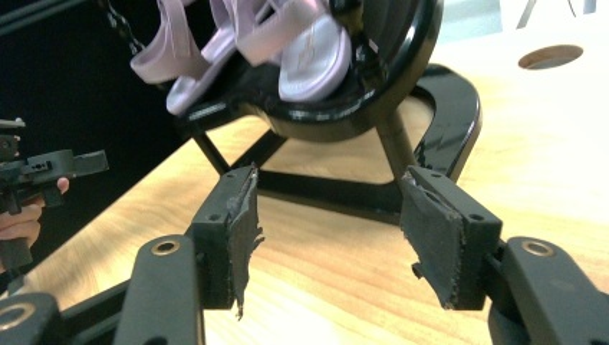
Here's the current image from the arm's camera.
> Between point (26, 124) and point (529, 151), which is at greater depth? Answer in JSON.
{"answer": "point (26, 124)"}
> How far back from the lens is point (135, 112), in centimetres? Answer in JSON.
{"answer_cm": 110.3}
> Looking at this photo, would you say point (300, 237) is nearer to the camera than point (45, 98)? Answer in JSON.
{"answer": true}
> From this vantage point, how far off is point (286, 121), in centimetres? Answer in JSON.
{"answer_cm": 19.8}
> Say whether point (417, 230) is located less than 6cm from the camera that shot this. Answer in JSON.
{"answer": false}
